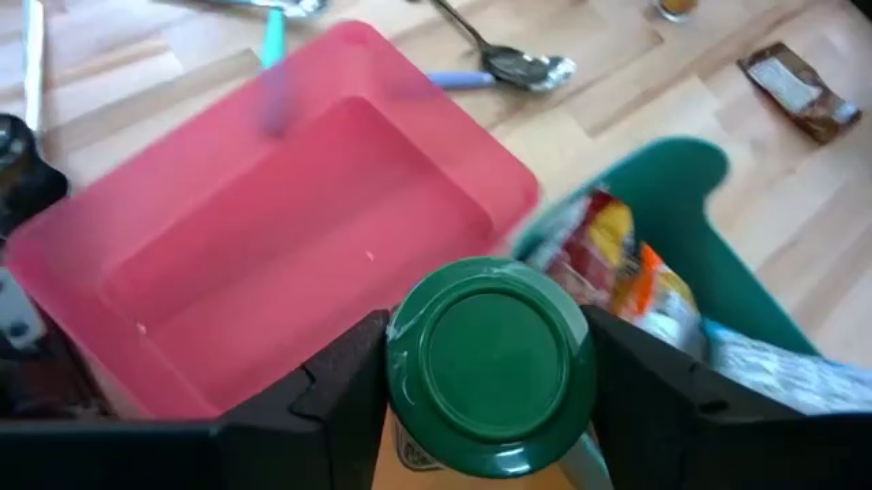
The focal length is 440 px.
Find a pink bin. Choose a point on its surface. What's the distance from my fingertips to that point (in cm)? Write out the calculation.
Where the fingertips would meet: pixel (480, 326), depth: about 11.0 cm
Pink bin: pixel (273, 259), depth: about 31.1 cm
Ahead = object depth - fingertip depth = 31.1 - 11.0 = 20.1 cm
Right of the fingertips: about -12.8 cm
Down from the fingertips: about -1.2 cm
Straight-line distance = sqrt(ahead^2 + right^2 + down^2) = sqrt(20.1^2 + (-12.8)^2 + (-1.2)^2) = 23.9 cm
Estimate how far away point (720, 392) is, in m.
0.064
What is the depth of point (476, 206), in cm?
35.3
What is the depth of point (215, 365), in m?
0.284
